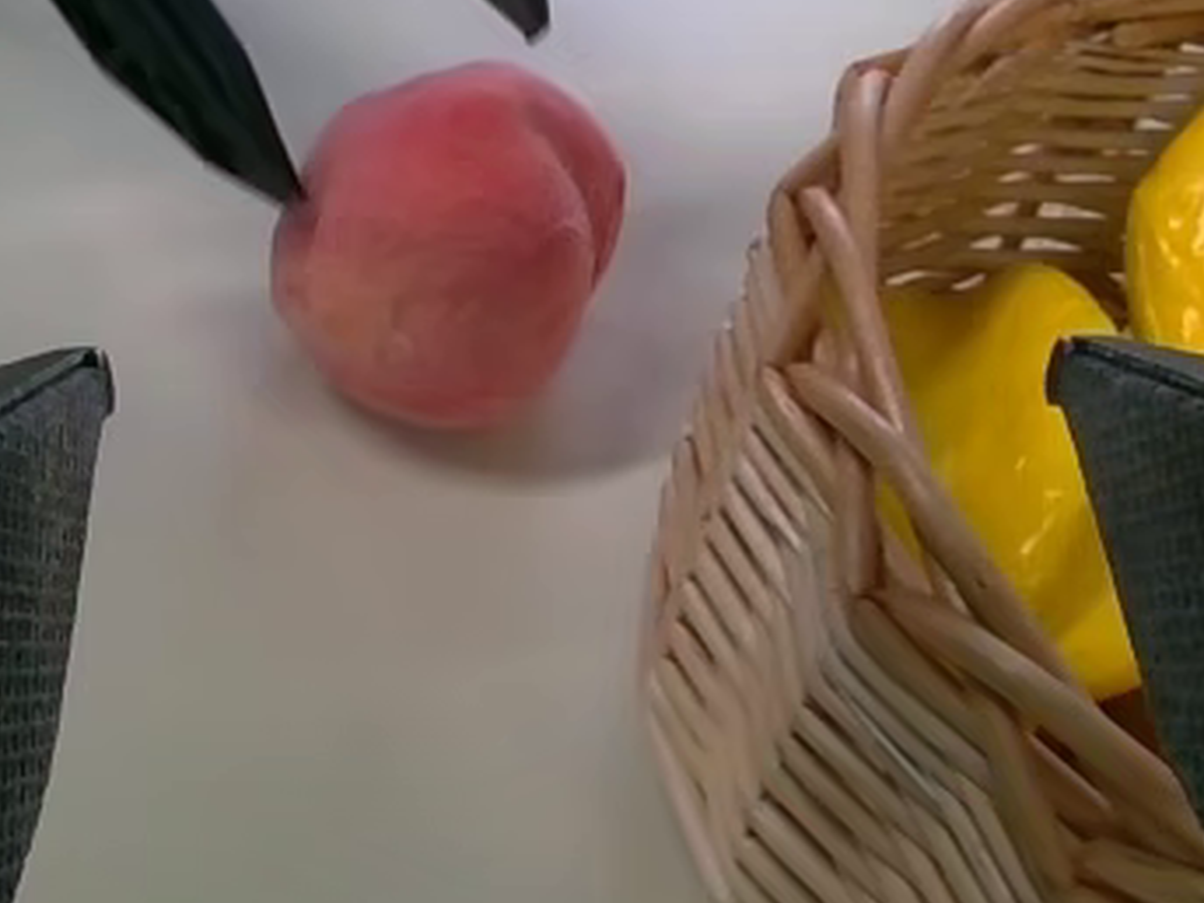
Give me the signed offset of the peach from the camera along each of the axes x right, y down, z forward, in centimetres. (-0.3, -1.4, 24.1)
